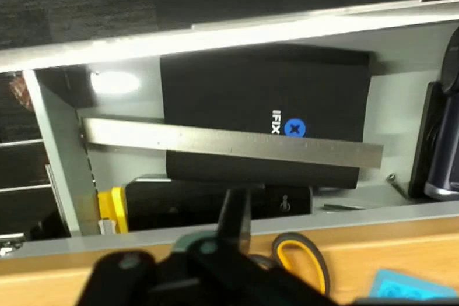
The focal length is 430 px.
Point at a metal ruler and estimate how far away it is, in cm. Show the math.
Position in the image: (108, 132)
Opposite edges: (84, 129), (381, 156)
Apparent size = √((381 − 84)² + (156 − 129)²) = 298 px
True size ≈ 30.3 cm
Depth = focal length × true size ÷ apparent size = 430 × 30.3 ÷ 298 = 43.7 cm
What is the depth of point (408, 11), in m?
0.360
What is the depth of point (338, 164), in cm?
42.6
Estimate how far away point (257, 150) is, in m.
0.428
